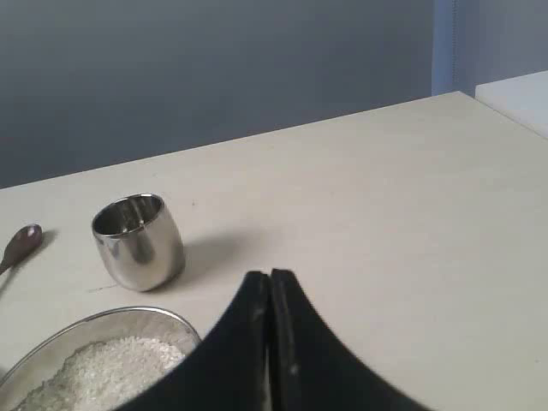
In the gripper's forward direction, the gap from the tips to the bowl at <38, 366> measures 124 millimeters.
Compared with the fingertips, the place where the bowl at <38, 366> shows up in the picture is lower.
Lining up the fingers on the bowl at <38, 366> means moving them 154 millimeters to the left and 138 millimeters down.
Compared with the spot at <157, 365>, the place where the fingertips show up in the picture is higher.
